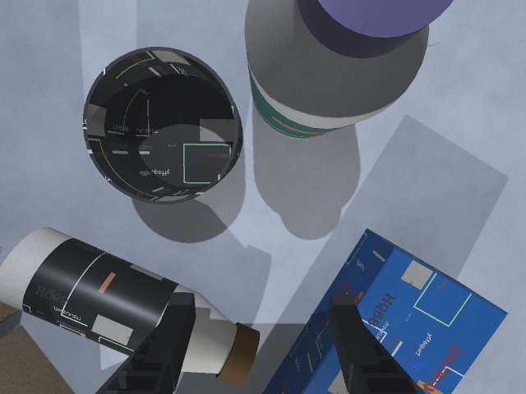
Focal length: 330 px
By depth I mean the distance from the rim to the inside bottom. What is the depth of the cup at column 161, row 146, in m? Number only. 0.050
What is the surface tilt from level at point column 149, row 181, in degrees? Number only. 89
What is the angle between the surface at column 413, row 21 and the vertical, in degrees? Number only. 90
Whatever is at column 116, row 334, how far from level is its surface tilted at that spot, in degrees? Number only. 8
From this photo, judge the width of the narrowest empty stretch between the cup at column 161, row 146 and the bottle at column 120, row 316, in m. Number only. 0.045
